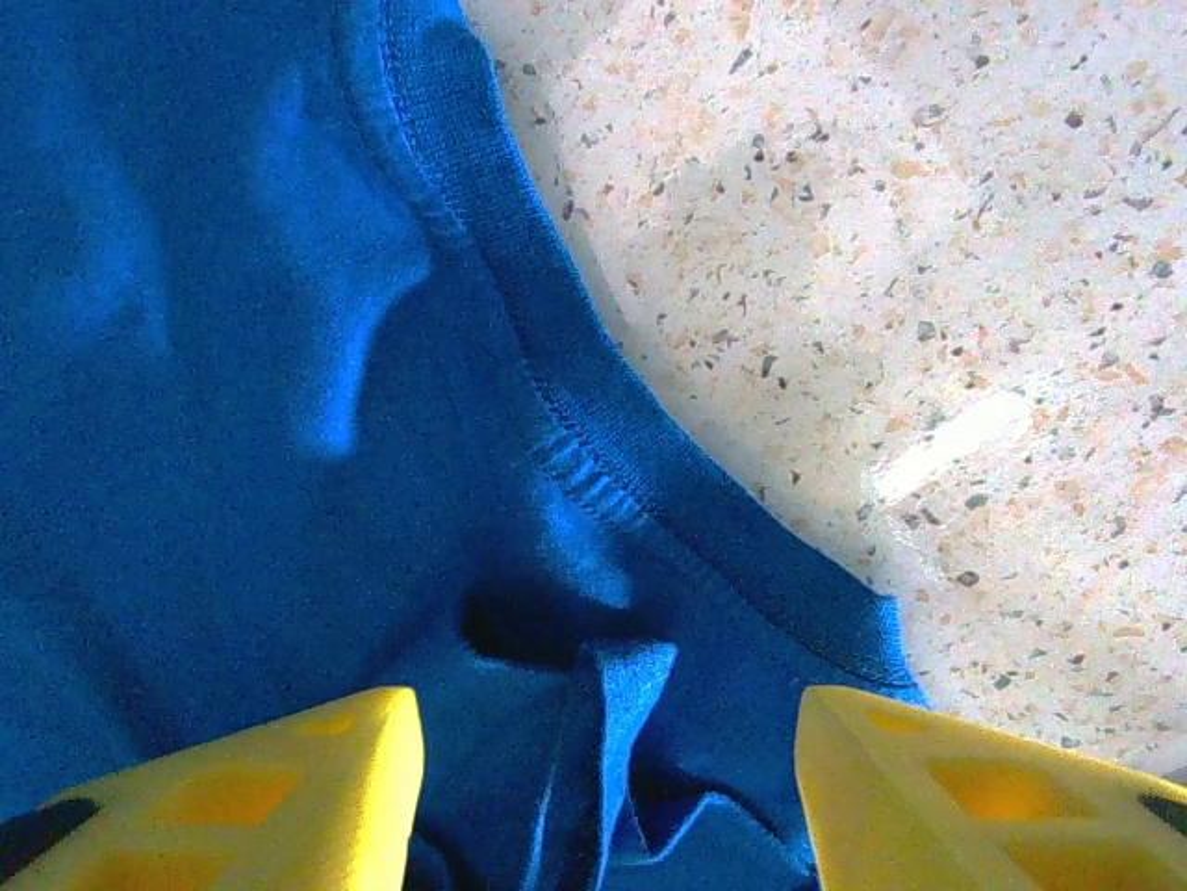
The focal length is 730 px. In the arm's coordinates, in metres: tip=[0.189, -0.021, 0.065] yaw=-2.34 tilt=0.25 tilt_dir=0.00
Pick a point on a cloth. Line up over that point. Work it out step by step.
Cloth: at (336, 446)
Going straight down, the gripper lands at: (650, 564)
Offset right in the image ≈ -0.064 m
Offset up in the image ≈ 0.020 m
Image right, in the arm's axes = (cos(yaw), sin(yaw)) = (cos(-2.34), sin(-2.34)) = (-0.696, -0.718)
Image up, in the arm's axes = (-sin(yaw), cos(yaw)) = (0.718, -0.696)
Move = offset right × image right + offset up × image up = -0.064 × (-0.696, -0.718) + 0.020 × (0.718, -0.696) = (0.059, 0.032) m
Goal = tip + move = (0.189, -0.021) + (0.059, 0.032) = (0.248, 0.011) m
Length of the move = √(0.059² + 0.032²) = 0.067 m
Already lined up (within 0.02 m)? 0.067 ≥ 0.02, so no
